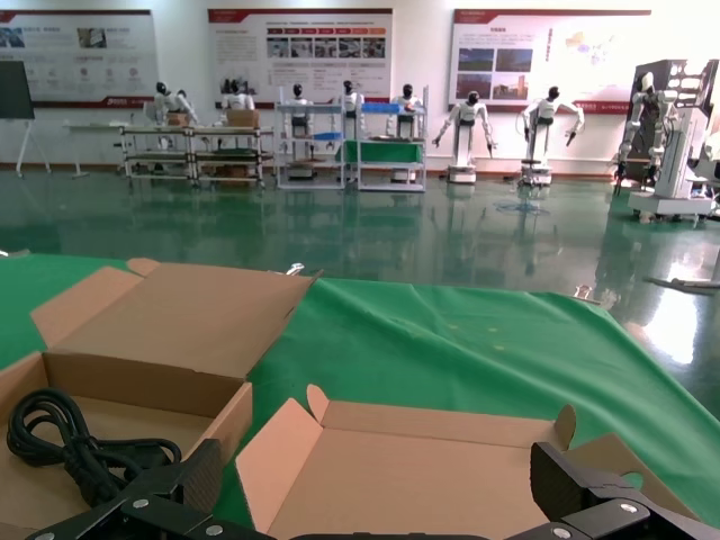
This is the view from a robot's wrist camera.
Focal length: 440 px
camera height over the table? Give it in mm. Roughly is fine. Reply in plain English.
The camera is 303mm above the table.
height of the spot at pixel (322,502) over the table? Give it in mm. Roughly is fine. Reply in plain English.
The spot at pixel (322,502) is 38mm above the table.
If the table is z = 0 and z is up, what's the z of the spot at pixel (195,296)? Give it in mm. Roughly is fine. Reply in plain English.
Relative to the table, the height of the spot at pixel (195,296) is 71mm.
